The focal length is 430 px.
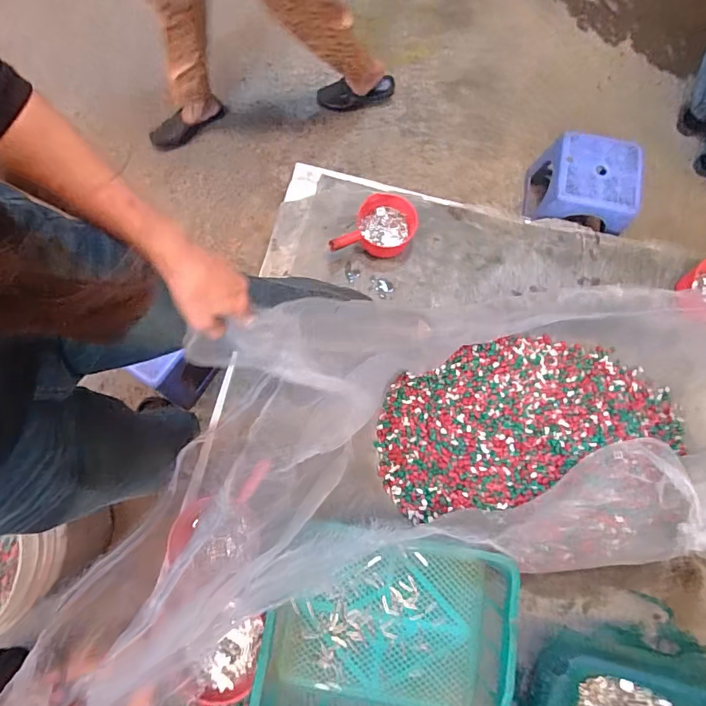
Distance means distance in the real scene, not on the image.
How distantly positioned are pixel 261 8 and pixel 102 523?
146.3 centimetres

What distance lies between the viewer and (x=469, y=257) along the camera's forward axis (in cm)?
113.2

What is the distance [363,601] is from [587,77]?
1.73 m

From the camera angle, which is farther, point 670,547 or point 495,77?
point 495,77

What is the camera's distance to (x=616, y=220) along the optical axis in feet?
3.67

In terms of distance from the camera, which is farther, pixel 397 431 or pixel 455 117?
pixel 455 117

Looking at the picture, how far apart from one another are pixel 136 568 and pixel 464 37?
1.79m

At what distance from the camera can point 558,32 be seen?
4.835 ft

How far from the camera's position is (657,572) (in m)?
0.93

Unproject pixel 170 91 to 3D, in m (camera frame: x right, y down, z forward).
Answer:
(-0.517, -0.738, 1.220)

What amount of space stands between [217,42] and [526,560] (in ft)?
5.74

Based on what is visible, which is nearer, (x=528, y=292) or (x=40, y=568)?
(x=40, y=568)

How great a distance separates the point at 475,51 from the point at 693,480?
1391 millimetres

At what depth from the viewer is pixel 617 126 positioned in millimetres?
1425

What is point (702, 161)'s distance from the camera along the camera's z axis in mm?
1318

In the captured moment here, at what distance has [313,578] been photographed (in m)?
0.95

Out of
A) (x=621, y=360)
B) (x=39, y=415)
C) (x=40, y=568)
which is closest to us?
(x=39, y=415)

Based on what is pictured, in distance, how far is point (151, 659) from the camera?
0.54 m

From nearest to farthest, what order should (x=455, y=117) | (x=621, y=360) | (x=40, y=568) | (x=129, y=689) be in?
1. (x=129, y=689)
2. (x=40, y=568)
3. (x=621, y=360)
4. (x=455, y=117)

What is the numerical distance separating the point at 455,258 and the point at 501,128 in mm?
555

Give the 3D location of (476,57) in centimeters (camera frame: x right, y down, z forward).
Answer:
(40.4, -96.4, 141.1)

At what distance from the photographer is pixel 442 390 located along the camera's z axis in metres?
1.01

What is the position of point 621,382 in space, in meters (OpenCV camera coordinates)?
(0.638, 0.070, 1.028)
